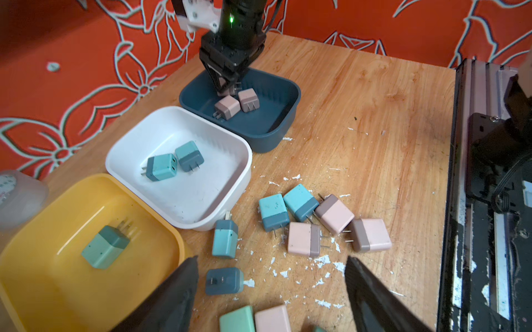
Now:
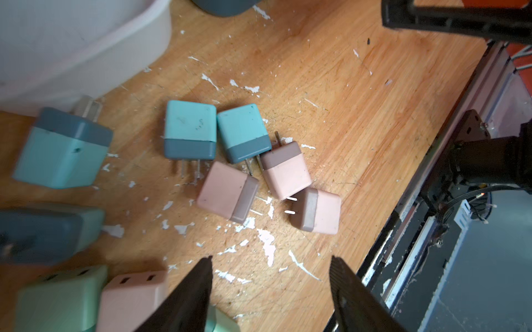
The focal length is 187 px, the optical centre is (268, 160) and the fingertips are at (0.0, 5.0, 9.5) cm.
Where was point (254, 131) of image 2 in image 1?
[305, 197]
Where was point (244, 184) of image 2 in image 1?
[310, 229]
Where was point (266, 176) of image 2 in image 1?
[322, 221]
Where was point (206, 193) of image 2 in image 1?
[291, 242]
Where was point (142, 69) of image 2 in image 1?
[242, 191]
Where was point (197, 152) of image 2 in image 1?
[279, 220]
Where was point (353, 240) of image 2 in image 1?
[418, 253]
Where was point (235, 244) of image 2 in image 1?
[321, 277]
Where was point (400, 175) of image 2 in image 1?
[434, 187]
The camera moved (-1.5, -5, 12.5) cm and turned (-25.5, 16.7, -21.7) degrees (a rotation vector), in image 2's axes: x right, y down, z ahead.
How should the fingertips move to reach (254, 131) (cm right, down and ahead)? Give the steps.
Same point in image 1: (305, 197)
Lens distortion: small, but non-square pixels can throw off triangulation
Estimated depth ≈ 17.3 cm
Right of the camera = (x − centre x) × depth / focal length = (254 − 268) × 17.3 / 187 = -1.3 cm
Down from the camera = (y − centre y) × depth / focal length = (131 − 160) × 17.3 / 187 = -2.7 cm
Offset = (right, down, depth) − fingertips = (-1.3, -2.7, 17.3) − (0.0, 5.0, 9.5) = (-1.3, -7.7, 7.8) cm
Between the fingers? no
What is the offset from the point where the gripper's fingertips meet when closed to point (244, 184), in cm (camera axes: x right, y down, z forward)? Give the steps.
Same point in image 1: (310, 229)
Lens distortion: small, but non-square pixels can throw off triangulation
Estimated depth ≈ 16.6 cm
Right of the camera = (x − centre x) × depth / focal length = (244 − 268) × 16.6 / 187 = -2.1 cm
Down from the camera = (y − centre y) × depth / focal length = (184 − 160) × 16.6 / 187 = 2.1 cm
Offset = (right, down, depth) − fingertips = (-2.1, 2.1, 16.6) − (0.0, 5.0, 9.5) = (-2.1, -2.9, 7.1) cm
Between the fingers? no
